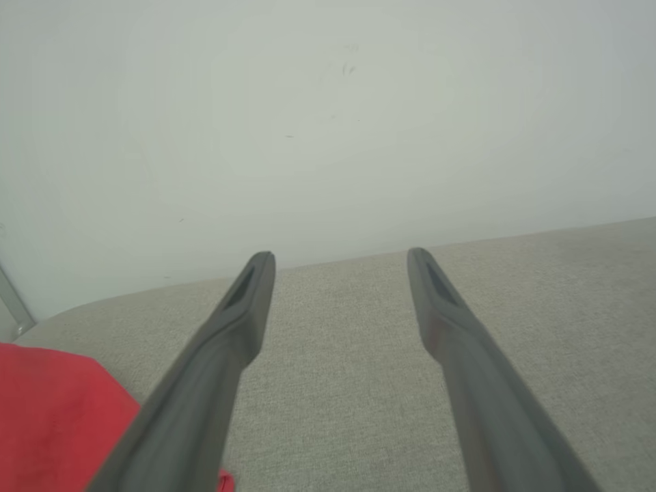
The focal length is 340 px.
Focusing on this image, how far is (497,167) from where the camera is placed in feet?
1.932

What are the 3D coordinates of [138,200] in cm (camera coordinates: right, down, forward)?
(-31.7, -7.7, 58.4)

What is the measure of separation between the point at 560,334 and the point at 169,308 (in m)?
0.417

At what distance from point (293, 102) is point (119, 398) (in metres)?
0.444

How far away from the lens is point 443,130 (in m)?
0.557

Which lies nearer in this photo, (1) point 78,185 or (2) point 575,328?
(2) point 575,328

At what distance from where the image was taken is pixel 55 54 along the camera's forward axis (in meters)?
0.485

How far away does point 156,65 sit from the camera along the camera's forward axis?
0.501 metres

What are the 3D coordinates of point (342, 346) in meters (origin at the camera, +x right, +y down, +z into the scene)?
(0.014, 0.090, 0.305)

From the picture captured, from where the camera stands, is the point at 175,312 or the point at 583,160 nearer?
the point at 175,312

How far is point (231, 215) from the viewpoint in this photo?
1.977ft

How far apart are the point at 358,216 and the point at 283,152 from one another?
171mm

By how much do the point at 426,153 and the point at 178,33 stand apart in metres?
0.423

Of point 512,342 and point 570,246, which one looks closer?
point 512,342

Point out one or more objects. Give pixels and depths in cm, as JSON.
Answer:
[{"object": "garment", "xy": [18, 411], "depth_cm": 24.0}, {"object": "white wall", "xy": [359, 103], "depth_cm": 53.4}]

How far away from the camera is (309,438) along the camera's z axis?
23.3 centimetres

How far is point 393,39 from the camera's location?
0.498 meters

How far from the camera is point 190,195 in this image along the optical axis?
23.02 inches
